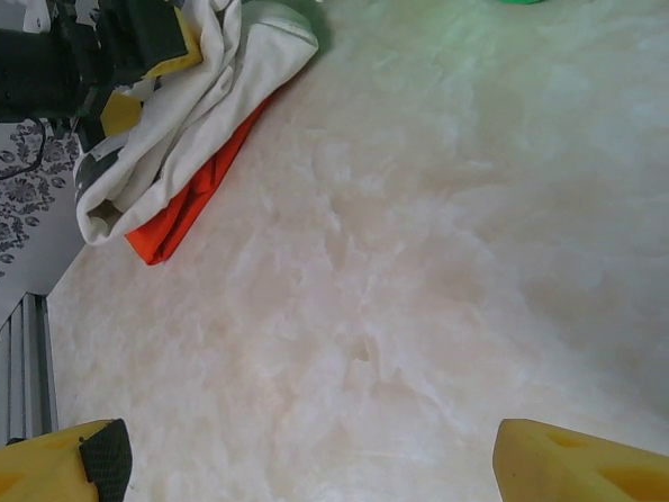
In gripper coordinates, how is the white t-shirt at (209, 101) offset from the fingertips (centimetres)?
left 7.1, then up 4.7, then forward 27.2

